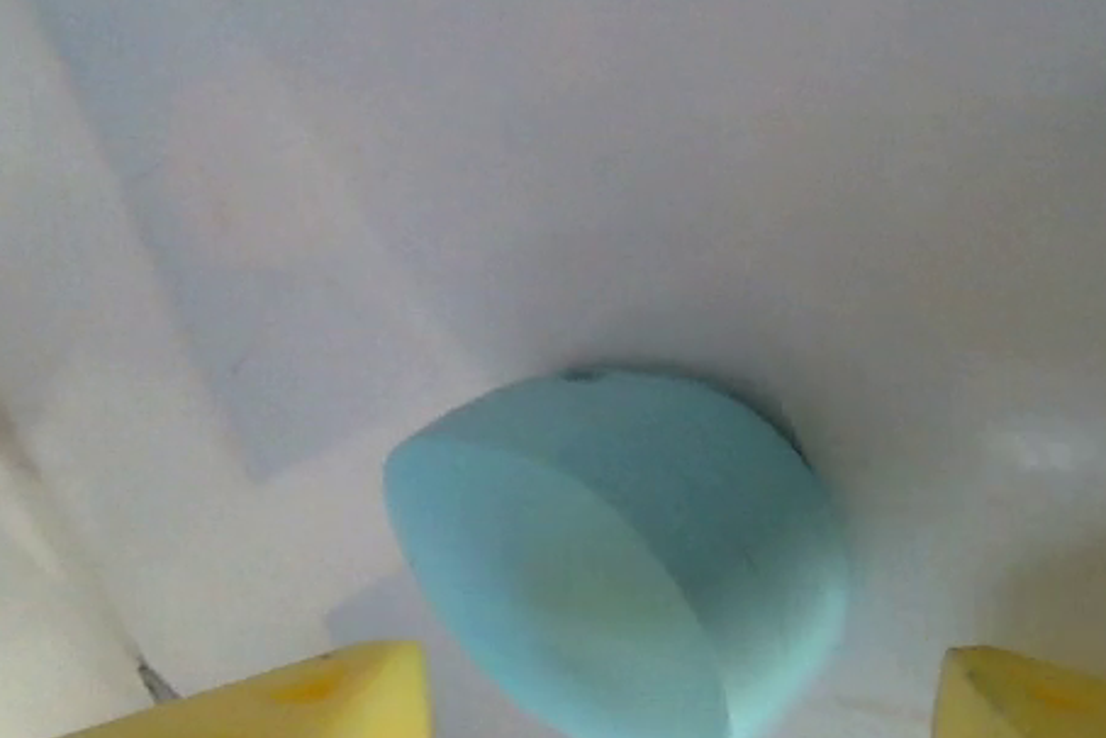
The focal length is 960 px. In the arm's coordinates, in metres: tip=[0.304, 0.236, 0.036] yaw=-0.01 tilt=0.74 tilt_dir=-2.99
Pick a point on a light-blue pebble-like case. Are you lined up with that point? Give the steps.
Light-blue pebble-like case: at (622, 563)
Where the gripper would land if lowered straight down: (683, 691)
Gap right in the picture: about -0.007 m
Gap up in the picture: about 0.014 m
Picture right, in the arm's axes = (cos(yaw), sin(yaw)) = (cos(-0.01), sin(-0.01)) = (1.000, -0.010)
Picture up, in the arm's axes = (-sin(yaw), cos(yaw)) = (0.010, 1.000)
Move = gap right * picture right + gap up * picture up = -0.007 * (1.000, -0.010) + 0.014 * (0.010, 1.000) = (-0.007, 0.014) m
Goal = tip + move = (0.304, 0.236) + (-0.007, 0.014) = (0.297, 0.250) m
Length of the move = sqrt((-0.007)^2 + 0.014^2) = 0.016 m
Lined up (within 0.02 m)? 0.016 < 0.02, so yes
